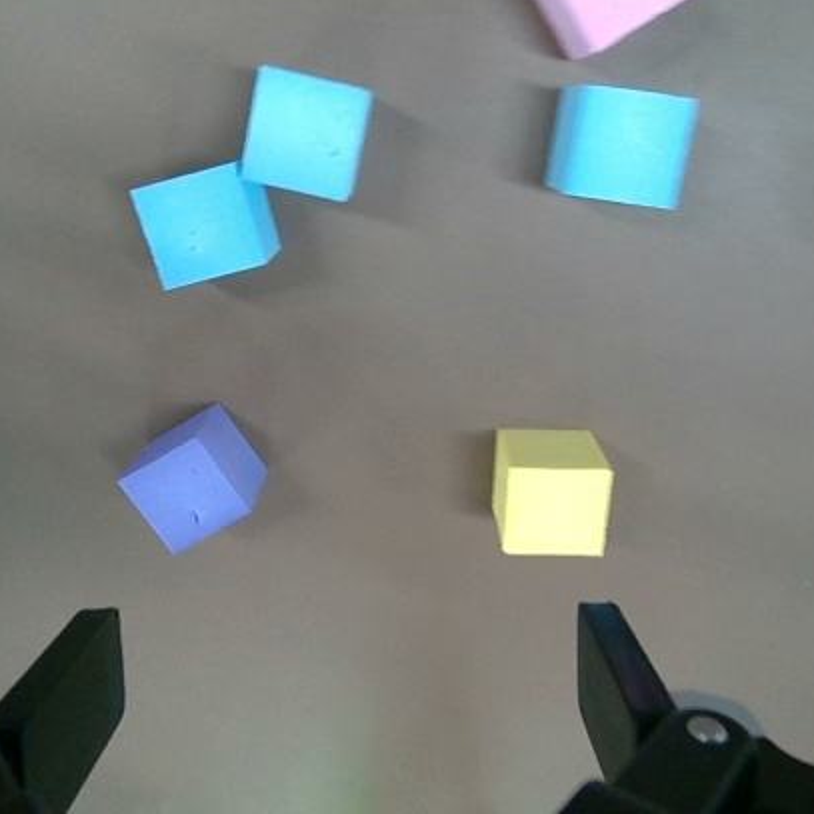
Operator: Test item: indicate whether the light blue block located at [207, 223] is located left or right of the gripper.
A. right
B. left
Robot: B
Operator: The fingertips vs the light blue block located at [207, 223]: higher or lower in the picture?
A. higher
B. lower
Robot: B
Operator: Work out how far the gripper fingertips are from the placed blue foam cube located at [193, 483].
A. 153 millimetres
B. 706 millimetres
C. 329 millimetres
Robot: C
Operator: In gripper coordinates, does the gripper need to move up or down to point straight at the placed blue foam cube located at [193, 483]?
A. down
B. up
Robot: A
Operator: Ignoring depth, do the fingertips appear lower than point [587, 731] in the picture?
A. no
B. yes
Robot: A
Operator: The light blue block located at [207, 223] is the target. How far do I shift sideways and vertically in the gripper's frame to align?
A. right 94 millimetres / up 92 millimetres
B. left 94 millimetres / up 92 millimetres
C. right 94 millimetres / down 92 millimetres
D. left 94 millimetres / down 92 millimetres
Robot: B
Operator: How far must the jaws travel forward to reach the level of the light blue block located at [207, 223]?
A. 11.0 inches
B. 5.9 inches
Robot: A
